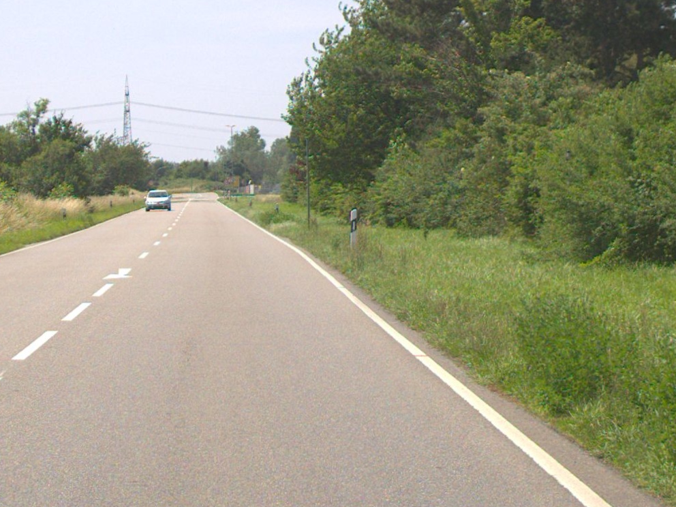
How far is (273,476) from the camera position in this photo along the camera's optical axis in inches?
481

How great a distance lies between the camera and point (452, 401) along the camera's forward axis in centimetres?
1647

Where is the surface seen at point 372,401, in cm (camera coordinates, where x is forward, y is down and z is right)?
(1656, 104, 24)

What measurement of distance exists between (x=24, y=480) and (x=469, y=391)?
5824 mm

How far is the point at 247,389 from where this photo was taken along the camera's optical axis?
57.2ft

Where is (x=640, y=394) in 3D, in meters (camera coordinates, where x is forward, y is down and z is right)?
(13.65, 0.81, 1.75)

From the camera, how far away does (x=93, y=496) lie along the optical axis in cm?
1150

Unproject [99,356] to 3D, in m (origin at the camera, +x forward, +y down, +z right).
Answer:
(20.86, 0.91, -2.14)

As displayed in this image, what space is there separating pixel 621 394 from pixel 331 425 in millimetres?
1859

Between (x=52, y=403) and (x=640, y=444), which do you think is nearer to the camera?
(x=640, y=444)

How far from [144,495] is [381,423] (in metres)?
3.77

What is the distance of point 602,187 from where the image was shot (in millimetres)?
37541

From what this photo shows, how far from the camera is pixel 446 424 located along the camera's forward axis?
14.9 metres

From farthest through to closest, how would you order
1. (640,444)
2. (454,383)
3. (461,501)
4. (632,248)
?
(632,248) > (454,383) > (640,444) > (461,501)

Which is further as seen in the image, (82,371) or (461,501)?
(82,371)

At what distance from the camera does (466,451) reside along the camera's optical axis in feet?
43.9

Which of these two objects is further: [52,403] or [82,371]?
[82,371]

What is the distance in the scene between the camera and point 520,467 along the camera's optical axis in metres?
12.7

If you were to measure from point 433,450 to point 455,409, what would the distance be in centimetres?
244

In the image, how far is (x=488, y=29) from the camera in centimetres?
7614

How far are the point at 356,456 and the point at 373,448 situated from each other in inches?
4.7

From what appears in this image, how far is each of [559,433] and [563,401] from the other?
137 centimetres

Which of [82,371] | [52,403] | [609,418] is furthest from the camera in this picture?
[82,371]
